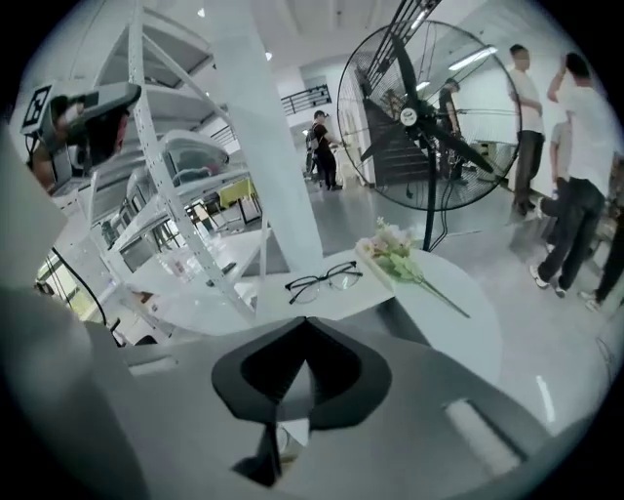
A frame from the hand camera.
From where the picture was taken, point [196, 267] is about 0.809 metres away.
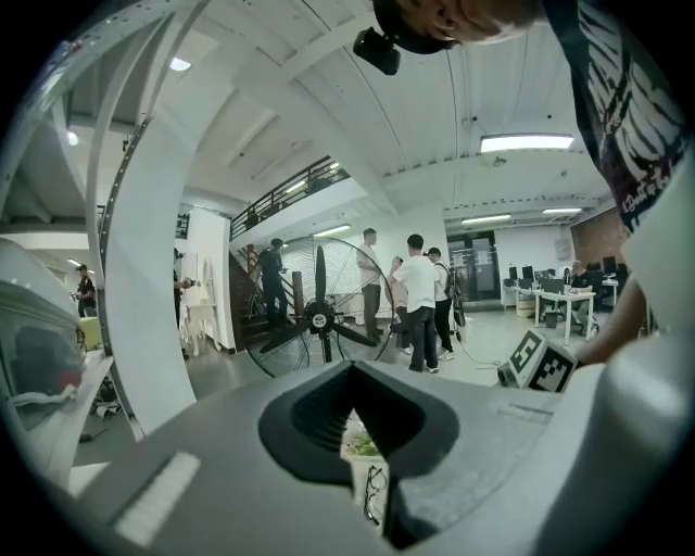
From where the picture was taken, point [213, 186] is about 4.166 metres away.
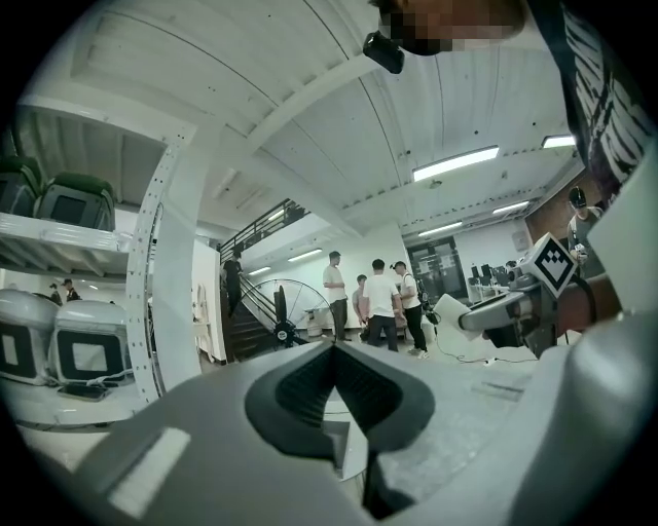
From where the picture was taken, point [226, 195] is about 5.257 metres away.
